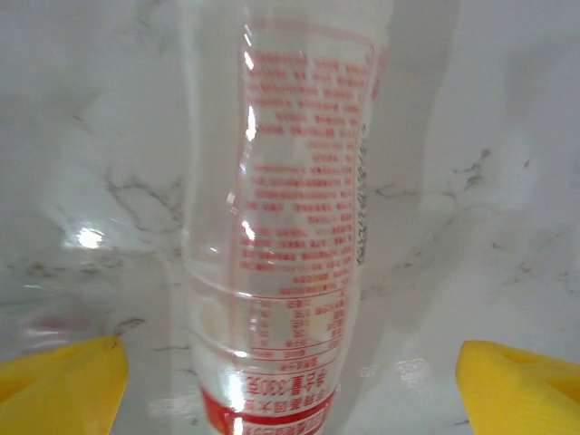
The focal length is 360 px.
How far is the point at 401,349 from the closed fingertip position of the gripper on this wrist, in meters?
0.069

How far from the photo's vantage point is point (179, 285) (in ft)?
0.471

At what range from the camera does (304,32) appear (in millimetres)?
82

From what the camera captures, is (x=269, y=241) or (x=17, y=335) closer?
(x=269, y=241)

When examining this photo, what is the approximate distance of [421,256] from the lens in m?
0.139

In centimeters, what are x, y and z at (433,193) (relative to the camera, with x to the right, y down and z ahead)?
(5.5, -1.0, 13.6)

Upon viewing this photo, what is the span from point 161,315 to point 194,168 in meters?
0.062

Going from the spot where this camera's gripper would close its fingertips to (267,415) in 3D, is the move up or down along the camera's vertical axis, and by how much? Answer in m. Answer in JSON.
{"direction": "down", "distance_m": 0.018}

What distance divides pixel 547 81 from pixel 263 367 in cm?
14.1

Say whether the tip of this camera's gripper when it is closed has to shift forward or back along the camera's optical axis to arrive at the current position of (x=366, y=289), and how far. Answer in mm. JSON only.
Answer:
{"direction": "forward", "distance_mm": 48}

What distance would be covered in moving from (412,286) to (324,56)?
96 millimetres

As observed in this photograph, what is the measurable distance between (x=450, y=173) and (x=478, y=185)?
0.039 feet

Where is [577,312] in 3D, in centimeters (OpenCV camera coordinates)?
(11.4, 3.6, 13.9)

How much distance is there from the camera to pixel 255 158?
0.086 meters

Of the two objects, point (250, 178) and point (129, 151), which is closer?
point (250, 178)

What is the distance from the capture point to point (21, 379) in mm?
71

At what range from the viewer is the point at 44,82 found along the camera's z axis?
13.6cm

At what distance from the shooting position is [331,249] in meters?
0.089

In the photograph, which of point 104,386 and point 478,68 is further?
point 478,68

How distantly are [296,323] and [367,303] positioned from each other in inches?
2.30

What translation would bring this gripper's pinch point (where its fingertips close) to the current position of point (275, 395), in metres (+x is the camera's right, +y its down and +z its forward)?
(-0.004, 0.011, 0.003)

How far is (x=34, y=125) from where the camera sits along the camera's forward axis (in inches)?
5.44

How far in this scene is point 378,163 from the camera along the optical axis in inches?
5.33

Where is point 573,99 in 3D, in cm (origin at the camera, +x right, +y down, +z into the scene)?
(10.4, -4.5, 13.0)

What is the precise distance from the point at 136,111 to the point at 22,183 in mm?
55
